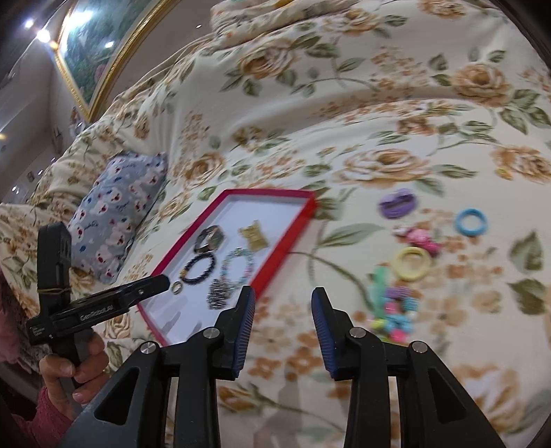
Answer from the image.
Input: Not the pixel distance, the real one: how far is pixel x=310, y=391 from pixel x=433, y=138?
Output: 41.9 cm
Input: Not the pixel distance, the real one: how far is pixel x=300, y=180 from pixel x=377, y=205?
Output: 16.7 cm
Input: Not the pixel distance, the real one: how far is pixel x=266, y=401 from pixel x=438, y=245?
Output: 21.5 cm
Input: Depth reading at pixel x=425, y=178?
Output: 24.0 cm
Input: What's the depth to pixel x=300, y=180?
Output: 38.7 cm
Input: Estimate how far from the lens pixel x=310, y=391 is.
Output: 12.8 cm
Input: Which of pixel x=266, y=401 and pixel x=377, y=205 is the camera farther from?
Output: Pixel x=377, y=205
